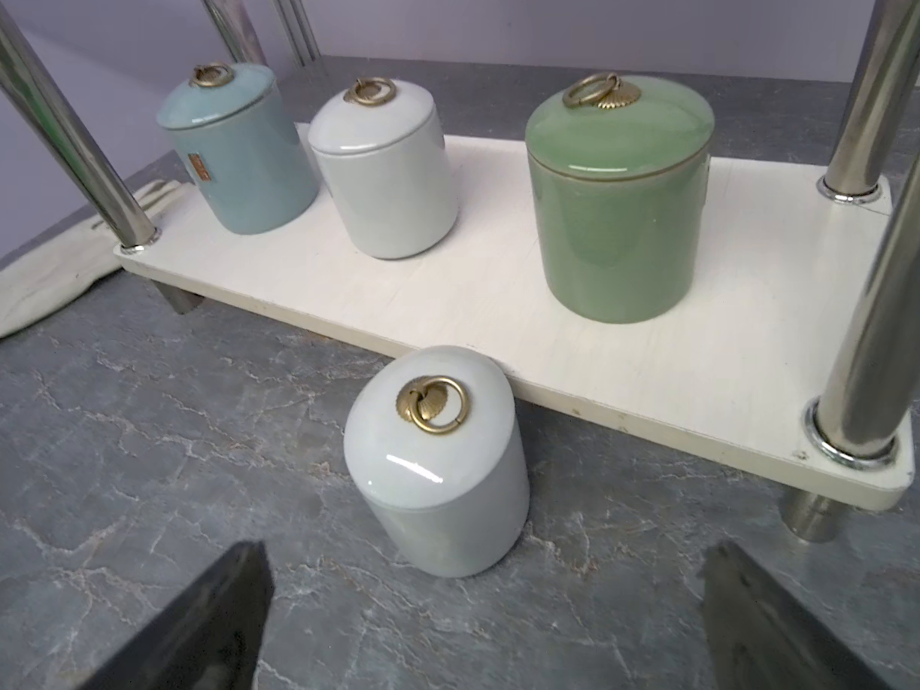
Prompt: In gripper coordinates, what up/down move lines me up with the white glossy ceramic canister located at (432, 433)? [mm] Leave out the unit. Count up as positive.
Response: -49

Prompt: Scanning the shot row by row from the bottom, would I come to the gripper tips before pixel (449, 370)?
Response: yes

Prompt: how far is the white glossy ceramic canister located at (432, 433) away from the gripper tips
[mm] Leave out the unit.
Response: 106

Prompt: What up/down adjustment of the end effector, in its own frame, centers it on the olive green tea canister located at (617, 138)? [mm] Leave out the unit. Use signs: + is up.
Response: 47

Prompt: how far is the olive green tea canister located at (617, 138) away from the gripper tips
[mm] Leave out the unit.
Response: 163

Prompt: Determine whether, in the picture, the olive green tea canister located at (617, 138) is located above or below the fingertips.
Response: above

